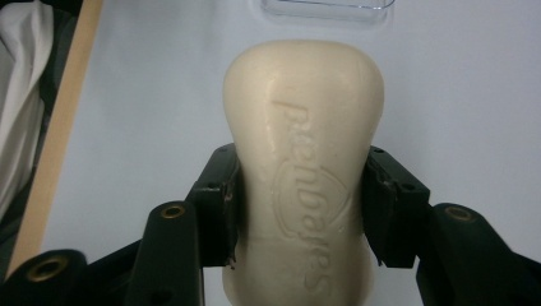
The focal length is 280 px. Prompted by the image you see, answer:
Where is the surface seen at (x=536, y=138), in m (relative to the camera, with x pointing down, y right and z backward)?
(-0.014, 0.265, -0.275)

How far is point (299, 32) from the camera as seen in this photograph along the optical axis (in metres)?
0.27

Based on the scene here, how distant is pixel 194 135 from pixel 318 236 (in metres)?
0.20

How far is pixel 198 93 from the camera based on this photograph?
256 millimetres

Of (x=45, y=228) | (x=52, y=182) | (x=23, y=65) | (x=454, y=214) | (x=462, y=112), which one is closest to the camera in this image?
(x=454, y=214)

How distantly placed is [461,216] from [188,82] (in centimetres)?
24.0

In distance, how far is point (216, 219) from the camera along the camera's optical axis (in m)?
0.07

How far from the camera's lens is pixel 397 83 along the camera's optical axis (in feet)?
0.90

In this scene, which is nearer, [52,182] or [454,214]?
[454,214]

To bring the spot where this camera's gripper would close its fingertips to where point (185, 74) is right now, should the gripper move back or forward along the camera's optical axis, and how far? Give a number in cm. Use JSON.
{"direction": "forward", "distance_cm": 14.6}

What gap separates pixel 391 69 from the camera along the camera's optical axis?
275 mm

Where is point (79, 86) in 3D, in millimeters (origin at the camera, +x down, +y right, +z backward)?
(-65, -184, -266)

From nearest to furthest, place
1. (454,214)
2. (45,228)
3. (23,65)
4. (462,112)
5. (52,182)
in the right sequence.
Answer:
(454,214)
(45,228)
(52,182)
(462,112)
(23,65)

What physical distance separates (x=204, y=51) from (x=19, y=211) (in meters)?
0.24

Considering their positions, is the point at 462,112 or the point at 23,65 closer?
the point at 462,112

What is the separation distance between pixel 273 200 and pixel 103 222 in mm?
218

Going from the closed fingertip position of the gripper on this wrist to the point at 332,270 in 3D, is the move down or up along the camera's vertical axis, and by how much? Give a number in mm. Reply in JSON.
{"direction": "down", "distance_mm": 25}

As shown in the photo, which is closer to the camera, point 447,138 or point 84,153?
point 84,153

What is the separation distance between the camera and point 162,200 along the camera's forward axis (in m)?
0.24

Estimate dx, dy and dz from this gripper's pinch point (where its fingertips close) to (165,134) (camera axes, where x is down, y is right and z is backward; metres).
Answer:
(-0.023, -0.103, -0.136)

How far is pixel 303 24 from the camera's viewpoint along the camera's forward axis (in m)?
0.28

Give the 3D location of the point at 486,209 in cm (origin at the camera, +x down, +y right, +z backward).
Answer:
(5.4, 20.4, -25.9)

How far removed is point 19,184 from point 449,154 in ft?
1.39

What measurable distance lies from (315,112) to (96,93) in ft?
0.83

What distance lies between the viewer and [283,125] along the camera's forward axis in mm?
69

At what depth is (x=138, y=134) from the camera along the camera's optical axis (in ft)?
0.81

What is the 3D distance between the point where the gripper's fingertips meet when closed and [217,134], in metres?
0.15
